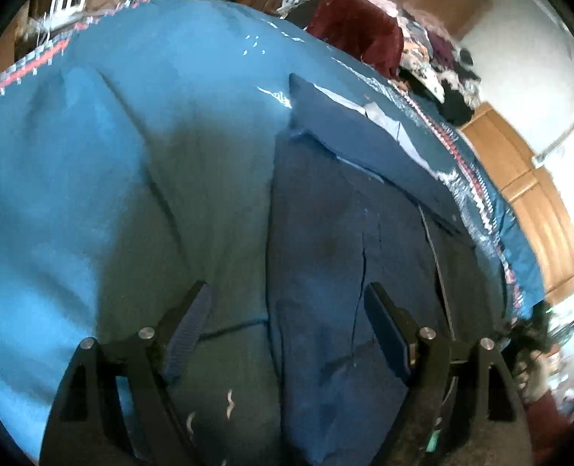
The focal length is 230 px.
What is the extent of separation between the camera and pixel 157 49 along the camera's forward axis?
0.550 ft

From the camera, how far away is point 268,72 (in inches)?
10.47

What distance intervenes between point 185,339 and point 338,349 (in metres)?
0.10

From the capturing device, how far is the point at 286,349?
4.53 inches

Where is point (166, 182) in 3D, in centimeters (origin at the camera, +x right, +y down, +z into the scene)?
(-6.8, -2.8, 11.5)

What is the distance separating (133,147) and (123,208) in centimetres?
4.2

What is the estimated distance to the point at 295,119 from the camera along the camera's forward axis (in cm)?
22.5

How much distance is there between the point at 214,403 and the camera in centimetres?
8.5

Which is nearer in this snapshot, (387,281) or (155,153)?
(155,153)

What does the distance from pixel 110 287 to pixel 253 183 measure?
0.11 m

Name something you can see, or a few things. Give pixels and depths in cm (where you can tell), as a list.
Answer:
- dark red cushion [356, 28]
- wooden panel [533, 200]
- blue bedspread [101, 170]: 9.3 cm

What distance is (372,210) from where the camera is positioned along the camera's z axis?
8.60 inches

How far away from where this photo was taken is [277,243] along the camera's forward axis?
0.14 m

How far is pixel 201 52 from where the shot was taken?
20.8cm

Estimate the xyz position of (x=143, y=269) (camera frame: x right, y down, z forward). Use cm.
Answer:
(-6.9, 1.8, 9.5)

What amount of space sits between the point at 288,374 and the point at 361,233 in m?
0.13

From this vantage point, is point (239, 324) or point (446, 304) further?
point (446, 304)

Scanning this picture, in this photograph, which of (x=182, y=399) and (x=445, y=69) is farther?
(x=445, y=69)
